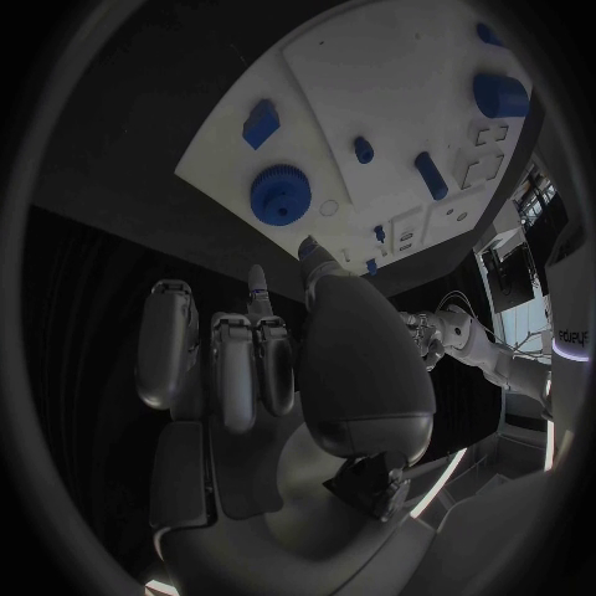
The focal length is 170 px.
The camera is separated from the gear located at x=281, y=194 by 133mm.
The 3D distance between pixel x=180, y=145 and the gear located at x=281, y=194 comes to 94mm.
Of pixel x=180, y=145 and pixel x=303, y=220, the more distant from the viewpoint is pixel x=303, y=220.
